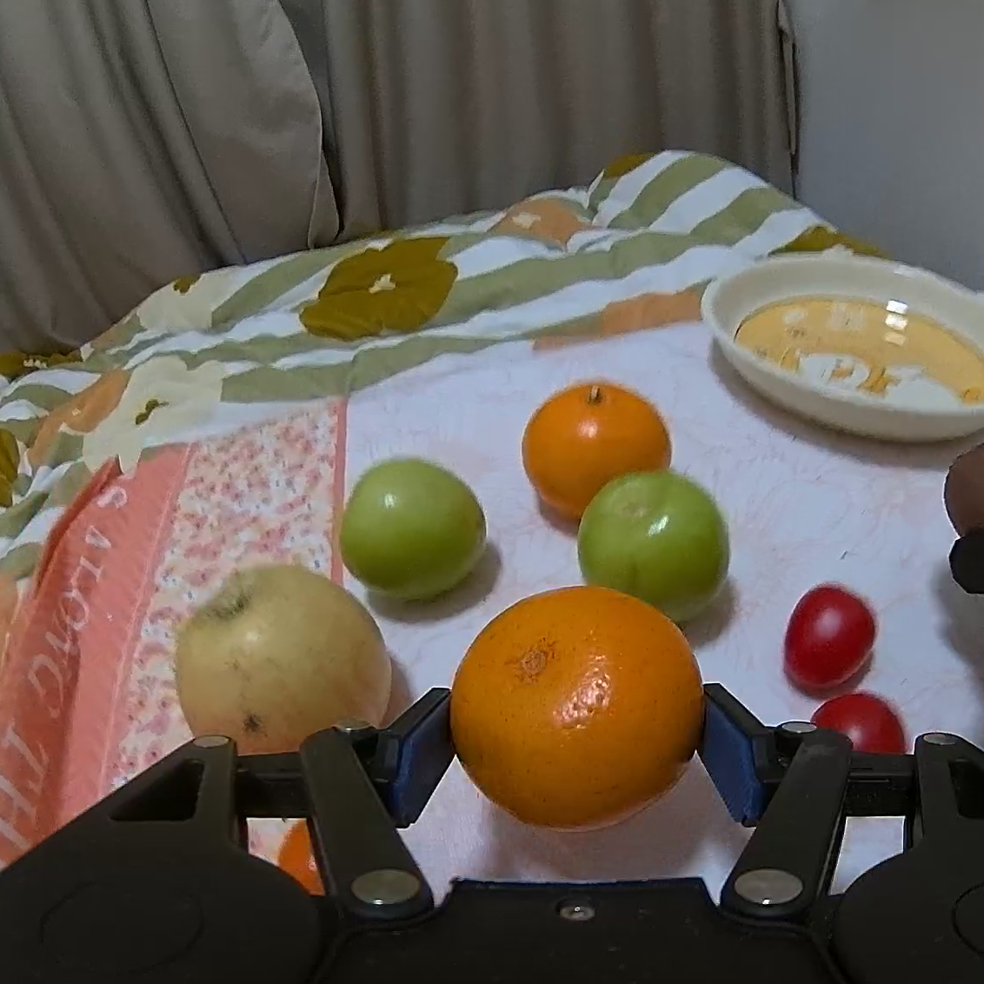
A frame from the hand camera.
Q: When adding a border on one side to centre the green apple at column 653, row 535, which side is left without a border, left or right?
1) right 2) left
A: 2)
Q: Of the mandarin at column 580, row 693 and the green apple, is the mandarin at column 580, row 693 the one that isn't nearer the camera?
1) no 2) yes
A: 1)
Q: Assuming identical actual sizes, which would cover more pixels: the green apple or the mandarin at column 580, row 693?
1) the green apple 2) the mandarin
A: 2)
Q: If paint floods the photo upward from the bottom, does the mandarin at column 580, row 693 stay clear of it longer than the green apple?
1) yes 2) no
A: 2)
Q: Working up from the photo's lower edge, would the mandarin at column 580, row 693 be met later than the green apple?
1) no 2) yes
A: 1)
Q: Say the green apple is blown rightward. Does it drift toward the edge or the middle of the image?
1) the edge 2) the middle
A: 1)
